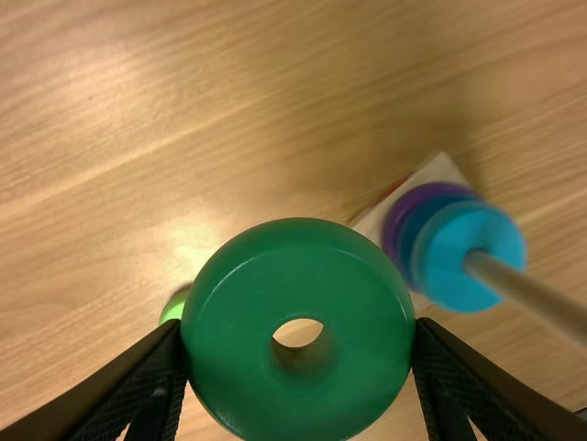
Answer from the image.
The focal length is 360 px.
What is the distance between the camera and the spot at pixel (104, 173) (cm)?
24.6 centimetres
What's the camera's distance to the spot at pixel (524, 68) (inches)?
10.0 inches
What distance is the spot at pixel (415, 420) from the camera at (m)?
0.303 metres
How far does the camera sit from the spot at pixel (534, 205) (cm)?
27.4 centimetres
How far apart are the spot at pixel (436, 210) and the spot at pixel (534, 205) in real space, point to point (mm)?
124 millimetres
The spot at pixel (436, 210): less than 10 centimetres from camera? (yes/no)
No
